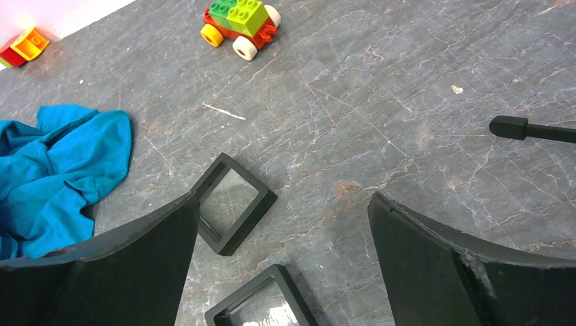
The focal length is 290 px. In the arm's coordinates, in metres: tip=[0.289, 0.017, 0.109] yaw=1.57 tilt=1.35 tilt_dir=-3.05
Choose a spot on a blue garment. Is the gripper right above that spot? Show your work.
Blue garment: pixel (64, 157)
Spot straight below the gripper: (330, 235)
Error right in the picture ~ -0.318 m
Error up in the picture ~ 0.111 m
Picture right, in the arm's axes = (cos(yaw), sin(yaw)) = (cos(1.57), sin(1.57)) = (0.001, 1.000)
Picture up, in the arm's axes = (-sin(yaw), cos(yaw)) = (-1.000, 0.001)
Move = error right * picture right + error up * picture up = -0.318 * (0.001, 1.000) + 0.111 * (-1.000, 0.001) = (-0.111, -0.318) m
New position = tip + move = (0.289, 0.017) + (-0.111, -0.318) = (0.178, -0.301) m
Length of the move = sqrt((-0.111)**2 + (-0.318)**2) = 0.337 m
Lined up (within 0.02 m)? 0.337 >= 0.02, so no
